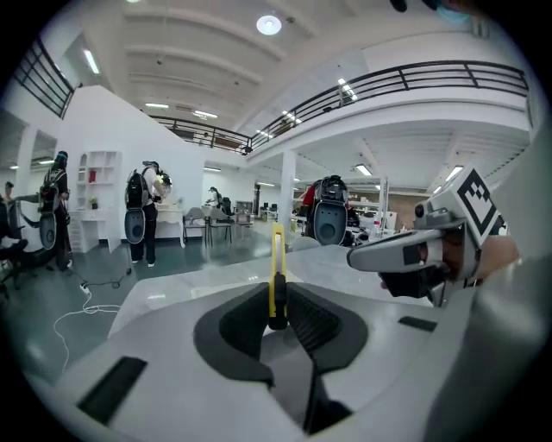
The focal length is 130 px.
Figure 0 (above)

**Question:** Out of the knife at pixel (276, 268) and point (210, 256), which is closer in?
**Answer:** the knife at pixel (276, 268)

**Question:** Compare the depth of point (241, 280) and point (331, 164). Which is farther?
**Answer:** point (331, 164)

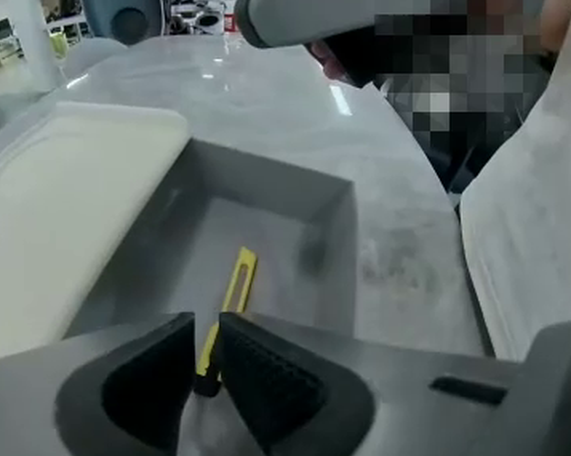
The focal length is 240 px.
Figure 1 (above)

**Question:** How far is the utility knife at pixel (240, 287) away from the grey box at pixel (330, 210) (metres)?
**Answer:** roughly 0.09m

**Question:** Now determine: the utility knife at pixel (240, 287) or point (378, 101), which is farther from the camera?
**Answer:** point (378, 101)

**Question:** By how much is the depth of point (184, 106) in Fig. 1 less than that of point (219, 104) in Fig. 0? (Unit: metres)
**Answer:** 4.39m

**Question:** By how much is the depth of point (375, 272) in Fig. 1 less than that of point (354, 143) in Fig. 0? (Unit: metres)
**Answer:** 2.15m

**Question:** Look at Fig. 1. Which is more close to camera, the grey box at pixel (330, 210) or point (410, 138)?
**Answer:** the grey box at pixel (330, 210)

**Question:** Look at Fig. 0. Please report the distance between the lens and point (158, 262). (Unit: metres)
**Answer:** roughly 1.54m

